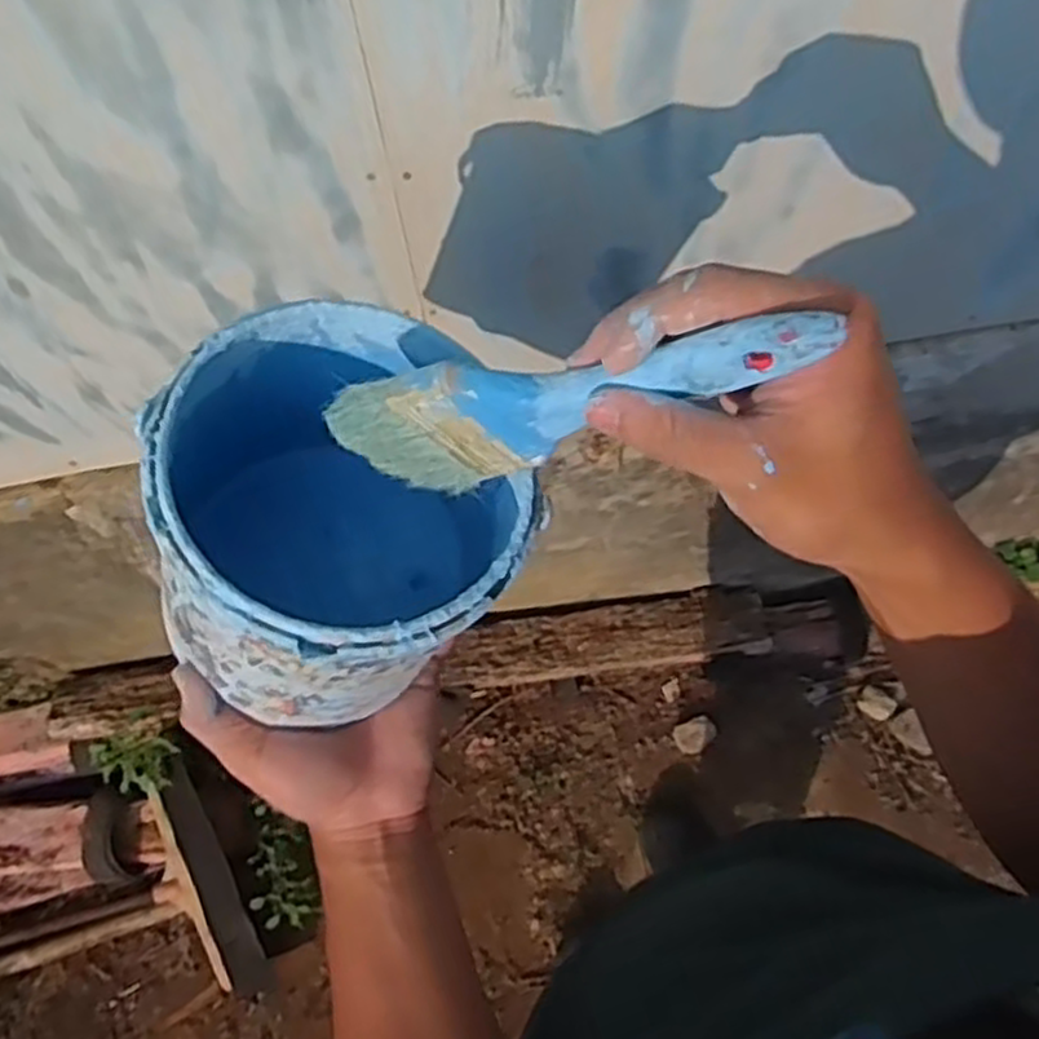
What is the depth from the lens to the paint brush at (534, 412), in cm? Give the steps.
Edge pixels: (351, 453), (848, 329)
Physical size across the line of sight ≈ 18.9 cm
Apparent size = √((848 − 351)² + (453 − 329)²) = 512 px
Focal length ≈ 930 px
Depth = focal length × physical size ÷ apparent size = 930 × 18.9 ÷ 512 = 34.3 cm
